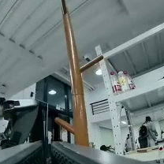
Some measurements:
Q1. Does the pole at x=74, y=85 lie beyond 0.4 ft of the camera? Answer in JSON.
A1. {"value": true}

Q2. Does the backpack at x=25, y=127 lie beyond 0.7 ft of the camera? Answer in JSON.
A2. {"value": true}

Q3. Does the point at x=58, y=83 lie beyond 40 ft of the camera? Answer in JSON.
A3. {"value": false}

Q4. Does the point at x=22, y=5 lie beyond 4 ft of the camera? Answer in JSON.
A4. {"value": true}

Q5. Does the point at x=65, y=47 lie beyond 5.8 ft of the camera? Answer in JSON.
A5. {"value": true}

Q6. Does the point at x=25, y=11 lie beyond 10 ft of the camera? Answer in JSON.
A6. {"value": false}

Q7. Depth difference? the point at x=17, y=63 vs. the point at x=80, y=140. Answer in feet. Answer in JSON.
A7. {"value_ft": 7.6}

